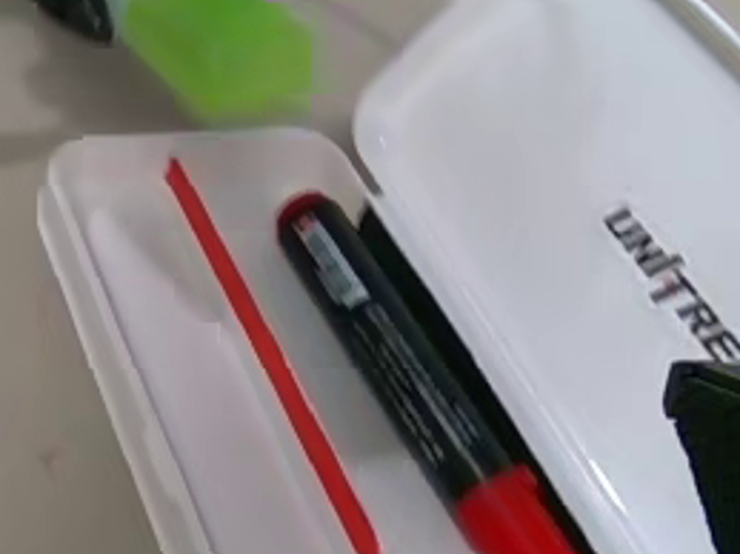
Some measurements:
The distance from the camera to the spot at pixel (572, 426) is 0.271 m.
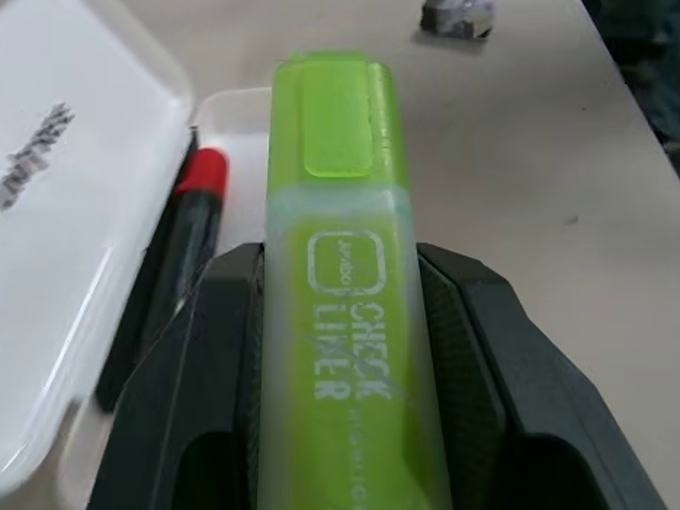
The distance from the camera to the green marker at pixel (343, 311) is 0.078 m.
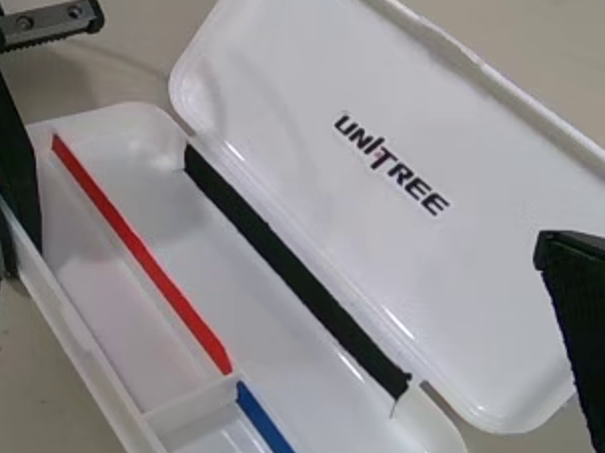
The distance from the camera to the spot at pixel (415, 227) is 0.275 m.
